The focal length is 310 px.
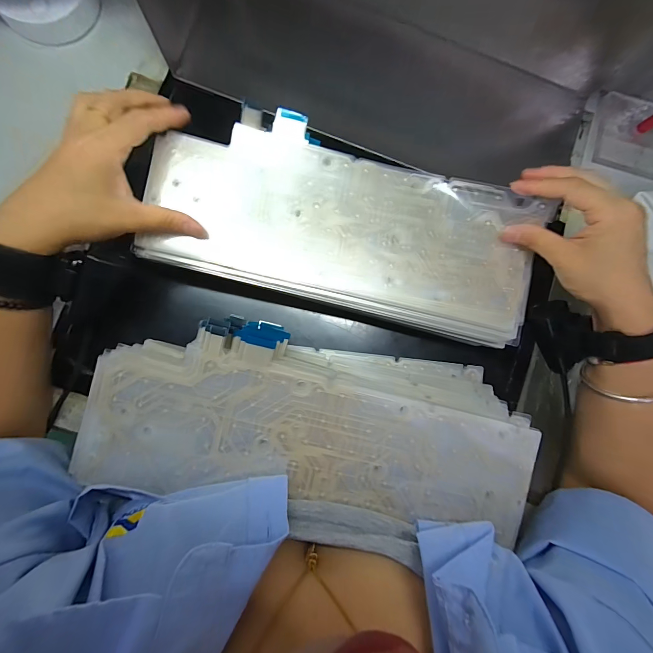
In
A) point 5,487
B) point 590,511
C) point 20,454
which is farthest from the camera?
point 590,511

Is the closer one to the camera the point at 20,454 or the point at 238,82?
the point at 20,454

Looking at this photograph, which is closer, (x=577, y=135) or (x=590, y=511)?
(x=590, y=511)

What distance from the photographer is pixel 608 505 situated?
0.272m

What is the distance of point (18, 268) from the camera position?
23.0 cm

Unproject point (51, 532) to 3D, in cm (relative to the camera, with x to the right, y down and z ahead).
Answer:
(-18.3, 13.7, 20.9)

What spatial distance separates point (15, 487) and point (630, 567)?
43.9 centimetres

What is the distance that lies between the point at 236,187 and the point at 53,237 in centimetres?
14.0

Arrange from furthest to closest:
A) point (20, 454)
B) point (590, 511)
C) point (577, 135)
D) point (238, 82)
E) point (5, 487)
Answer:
point (238, 82), point (577, 135), point (590, 511), point (20, 454), point (5, 487)

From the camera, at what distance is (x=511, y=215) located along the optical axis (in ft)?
0.967

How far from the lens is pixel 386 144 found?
1.862 feet

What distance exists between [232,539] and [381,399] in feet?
0.462

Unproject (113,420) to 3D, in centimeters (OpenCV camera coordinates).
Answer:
(-16.2, 7.2, 23.8)

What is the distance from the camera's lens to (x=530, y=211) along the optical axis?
286mm

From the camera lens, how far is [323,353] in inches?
12.98

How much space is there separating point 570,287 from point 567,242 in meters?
0.039

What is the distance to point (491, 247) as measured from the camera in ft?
0.991

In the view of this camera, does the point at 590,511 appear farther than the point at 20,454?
Yes

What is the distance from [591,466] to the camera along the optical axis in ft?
1.005

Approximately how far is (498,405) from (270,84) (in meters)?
0.578

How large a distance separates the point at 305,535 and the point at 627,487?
0.973 ft

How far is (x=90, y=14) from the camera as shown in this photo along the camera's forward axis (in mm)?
335

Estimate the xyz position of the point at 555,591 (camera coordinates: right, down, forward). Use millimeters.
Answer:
(144, 167, 198)
